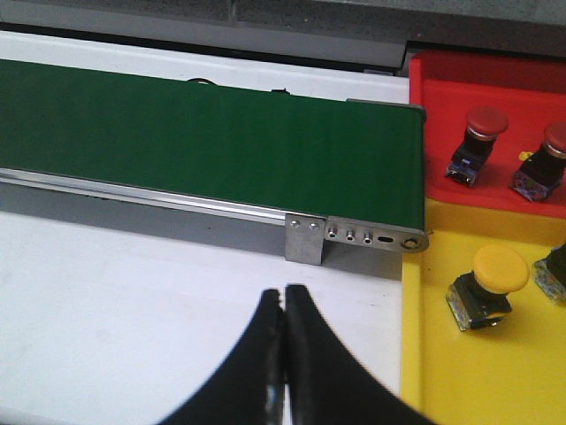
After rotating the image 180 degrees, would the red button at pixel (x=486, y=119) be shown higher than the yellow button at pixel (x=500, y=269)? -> no
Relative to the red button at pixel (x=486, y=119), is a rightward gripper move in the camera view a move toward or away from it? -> toward
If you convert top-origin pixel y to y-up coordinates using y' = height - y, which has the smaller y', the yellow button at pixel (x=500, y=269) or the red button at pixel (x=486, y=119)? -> the yellow button
